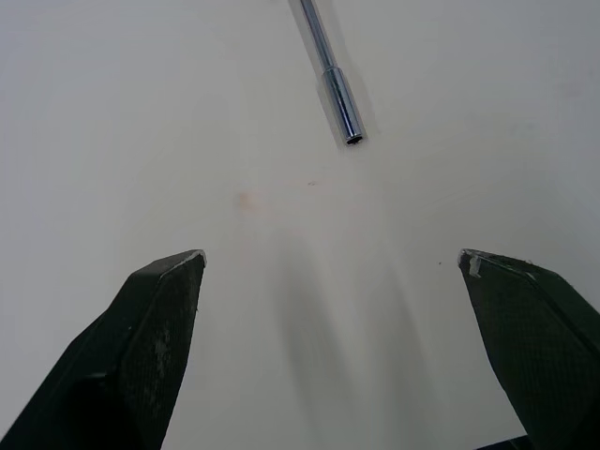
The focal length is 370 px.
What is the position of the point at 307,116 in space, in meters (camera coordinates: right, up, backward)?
(0.003, 0.049, -0.166)

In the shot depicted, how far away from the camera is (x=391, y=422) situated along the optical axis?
140 millimetres

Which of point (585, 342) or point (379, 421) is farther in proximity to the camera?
point (379, 421)

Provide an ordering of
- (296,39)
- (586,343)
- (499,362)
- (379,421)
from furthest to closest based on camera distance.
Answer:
(296,39), (379,421), (499,362), (586,343)

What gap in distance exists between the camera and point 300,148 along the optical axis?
0.542 feet

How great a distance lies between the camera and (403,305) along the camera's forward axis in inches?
5.74

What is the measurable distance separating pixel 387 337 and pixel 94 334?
112 millimetres

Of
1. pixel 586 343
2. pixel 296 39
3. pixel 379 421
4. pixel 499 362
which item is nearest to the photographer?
pixel 586 343

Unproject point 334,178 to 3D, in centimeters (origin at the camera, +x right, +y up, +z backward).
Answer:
(1.5, 2.0, -16.0)

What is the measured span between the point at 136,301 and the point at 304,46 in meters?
0.146

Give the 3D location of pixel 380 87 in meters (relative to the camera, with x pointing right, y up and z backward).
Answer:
(0.035, 0.060, -0.161)

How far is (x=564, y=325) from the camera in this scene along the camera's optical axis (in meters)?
0.063

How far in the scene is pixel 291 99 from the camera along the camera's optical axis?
0.170 m

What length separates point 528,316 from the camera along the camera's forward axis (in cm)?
7.2

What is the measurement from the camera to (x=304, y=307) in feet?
0.505

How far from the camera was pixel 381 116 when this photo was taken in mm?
159

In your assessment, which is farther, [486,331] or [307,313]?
[307,313]

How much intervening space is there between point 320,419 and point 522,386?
9.2 centimetres

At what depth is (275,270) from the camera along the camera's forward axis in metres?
0.159

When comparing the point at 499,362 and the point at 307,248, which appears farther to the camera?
the point at 307,248

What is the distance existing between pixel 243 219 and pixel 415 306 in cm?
8.1

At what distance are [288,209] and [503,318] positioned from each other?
99 millimetres
